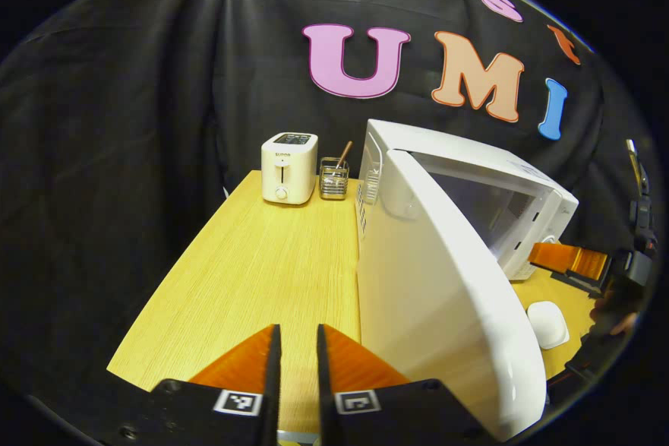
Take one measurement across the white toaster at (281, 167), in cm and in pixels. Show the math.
Actual size ≈ 13.3 cm
Edge pixels: (261, 166), (315, 169)
Size in pixels = sqrt((315 - 261)^2 + (169 - 166)^2) = 54 px
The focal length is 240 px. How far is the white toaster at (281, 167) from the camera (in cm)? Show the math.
Distance = focal length * actual size / size in pixels = 240 * 13.3 / 54 = 59.1 cm
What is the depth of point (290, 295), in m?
0.36
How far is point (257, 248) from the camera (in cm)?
45.8
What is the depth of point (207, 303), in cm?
33.3
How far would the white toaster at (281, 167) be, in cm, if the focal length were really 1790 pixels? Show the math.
Distance = focal length * actual size / size in pixels = 1790 * 13.3 / 54 = 440.9 cm
